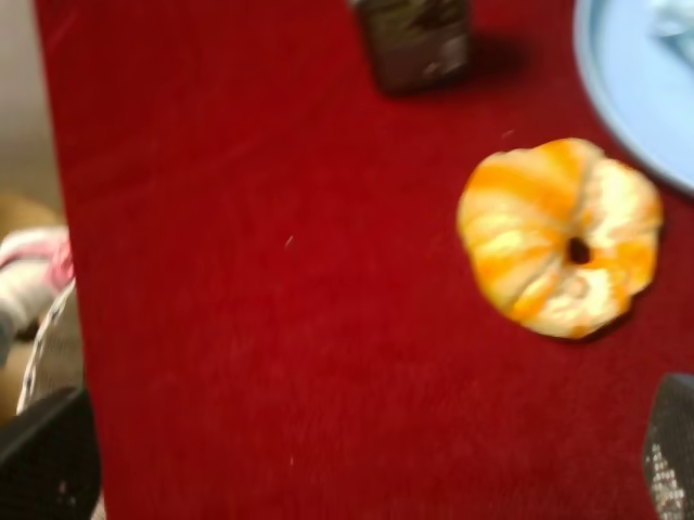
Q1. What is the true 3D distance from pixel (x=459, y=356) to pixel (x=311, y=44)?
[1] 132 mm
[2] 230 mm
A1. [2]

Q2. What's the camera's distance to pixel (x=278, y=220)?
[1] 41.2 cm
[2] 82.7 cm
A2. [1]

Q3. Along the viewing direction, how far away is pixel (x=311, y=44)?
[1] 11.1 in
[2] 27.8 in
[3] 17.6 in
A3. [3]

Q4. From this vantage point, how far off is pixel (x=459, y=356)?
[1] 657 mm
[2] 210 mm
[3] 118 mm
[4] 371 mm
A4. [4]

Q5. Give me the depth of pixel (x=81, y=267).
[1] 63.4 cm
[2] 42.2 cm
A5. [2]

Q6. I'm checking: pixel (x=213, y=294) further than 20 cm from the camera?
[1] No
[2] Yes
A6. [2]

